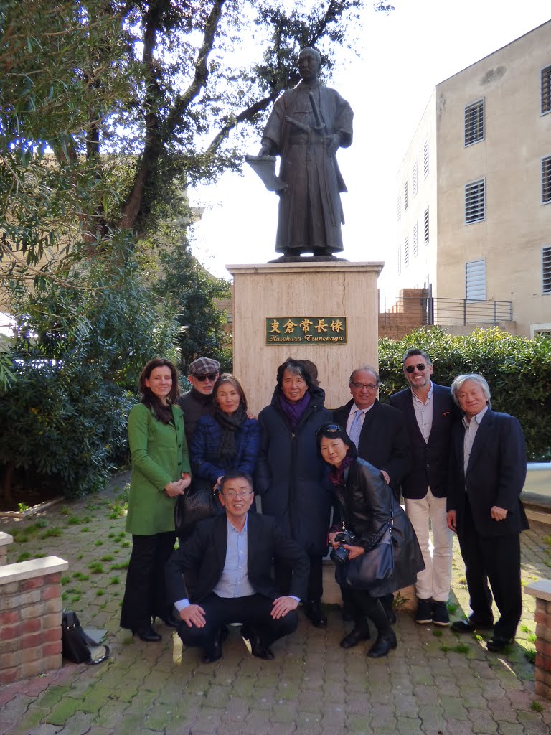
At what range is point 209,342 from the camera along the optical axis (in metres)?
17.4

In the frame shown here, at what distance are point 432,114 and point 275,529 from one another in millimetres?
21186

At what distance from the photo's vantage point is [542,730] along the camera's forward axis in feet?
9.15

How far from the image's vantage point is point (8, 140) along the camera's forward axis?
4.25m

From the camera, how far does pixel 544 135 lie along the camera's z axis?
691 inches

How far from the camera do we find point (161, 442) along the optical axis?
12.3 feet

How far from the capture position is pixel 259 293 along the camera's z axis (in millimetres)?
4609

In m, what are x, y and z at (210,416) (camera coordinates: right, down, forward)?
(-0.41, 0.31, 3.75)

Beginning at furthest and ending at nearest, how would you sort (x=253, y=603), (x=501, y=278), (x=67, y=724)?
(x=501, y=278)
(x=253, y=603)
(x=67, y=724)

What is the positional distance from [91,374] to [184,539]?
16.1ft

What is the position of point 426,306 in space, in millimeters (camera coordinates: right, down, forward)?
(5151, -2092, 20203)

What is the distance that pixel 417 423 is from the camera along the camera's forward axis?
3883mm

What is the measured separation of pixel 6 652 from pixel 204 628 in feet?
3.49

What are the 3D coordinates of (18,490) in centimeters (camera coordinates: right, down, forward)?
(-364, 174, 838)

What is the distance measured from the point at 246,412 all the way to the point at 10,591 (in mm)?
1657

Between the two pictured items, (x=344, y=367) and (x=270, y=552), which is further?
(x=344, y=367)

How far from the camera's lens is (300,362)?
151 inches

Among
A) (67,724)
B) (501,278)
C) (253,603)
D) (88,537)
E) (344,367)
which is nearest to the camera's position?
(67,724)

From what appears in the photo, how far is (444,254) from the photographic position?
20750mm

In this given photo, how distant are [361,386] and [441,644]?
5.41 feet

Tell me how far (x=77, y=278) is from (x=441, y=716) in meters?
4.81

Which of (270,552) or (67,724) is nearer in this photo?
(67,724)

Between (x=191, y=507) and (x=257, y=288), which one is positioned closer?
(x=191, y=507)
